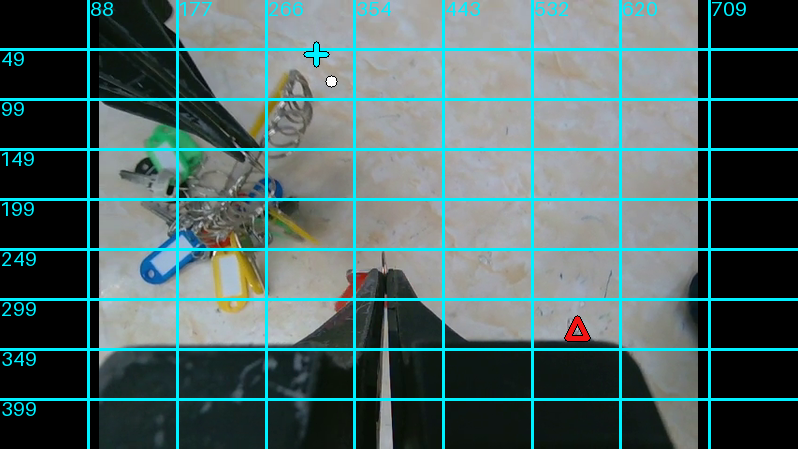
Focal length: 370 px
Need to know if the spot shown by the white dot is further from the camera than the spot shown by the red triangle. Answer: Yes.
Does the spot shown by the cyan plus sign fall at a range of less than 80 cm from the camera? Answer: Yes.
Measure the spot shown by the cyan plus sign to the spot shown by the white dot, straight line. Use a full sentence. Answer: distance from the spot shown by the cyan plus sign to the spot shown by the white dot is roughly 3.3 cm
